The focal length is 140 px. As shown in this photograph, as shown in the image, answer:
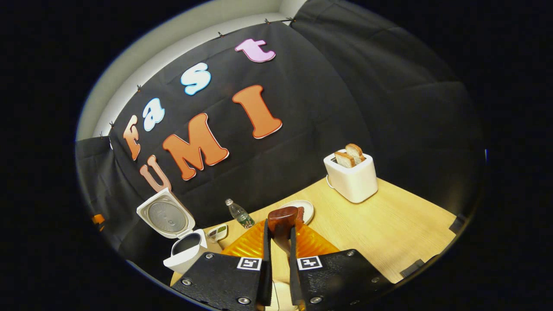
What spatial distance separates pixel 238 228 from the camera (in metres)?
0.64

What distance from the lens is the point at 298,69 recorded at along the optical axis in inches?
24.01

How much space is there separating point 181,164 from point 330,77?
104.6 cm

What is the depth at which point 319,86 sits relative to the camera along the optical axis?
638 mm

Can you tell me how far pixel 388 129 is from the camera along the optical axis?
1.791 ft

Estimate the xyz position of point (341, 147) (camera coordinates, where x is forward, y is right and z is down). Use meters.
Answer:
(0.728, 0.360, -0.066)

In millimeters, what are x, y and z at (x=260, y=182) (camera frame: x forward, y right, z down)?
(749, -97, 148)

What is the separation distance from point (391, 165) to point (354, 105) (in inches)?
17.98

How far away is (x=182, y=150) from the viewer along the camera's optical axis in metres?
0.66

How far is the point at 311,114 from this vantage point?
67.6 centimetres

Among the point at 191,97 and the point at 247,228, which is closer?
the point at 247,228

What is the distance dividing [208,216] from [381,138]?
48.40 inches

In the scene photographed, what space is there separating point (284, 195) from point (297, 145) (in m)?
0.33

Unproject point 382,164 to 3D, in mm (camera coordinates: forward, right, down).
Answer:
(683, 645, 46)

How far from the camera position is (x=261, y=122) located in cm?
67.2

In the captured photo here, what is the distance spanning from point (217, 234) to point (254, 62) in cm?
111.9

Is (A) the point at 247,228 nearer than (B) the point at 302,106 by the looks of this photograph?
Yes

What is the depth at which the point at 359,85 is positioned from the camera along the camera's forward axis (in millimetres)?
564

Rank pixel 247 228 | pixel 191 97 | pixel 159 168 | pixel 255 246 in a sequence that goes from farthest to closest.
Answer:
pixel 159 168 > pixel 191 97 > pixel 247 228 > pixel 255 246

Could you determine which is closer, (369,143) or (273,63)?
(273,63)

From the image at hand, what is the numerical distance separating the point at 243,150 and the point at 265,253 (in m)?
0.66

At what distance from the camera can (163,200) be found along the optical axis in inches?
15.67

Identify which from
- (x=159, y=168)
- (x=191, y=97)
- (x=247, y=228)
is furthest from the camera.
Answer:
(x=159, y=168)
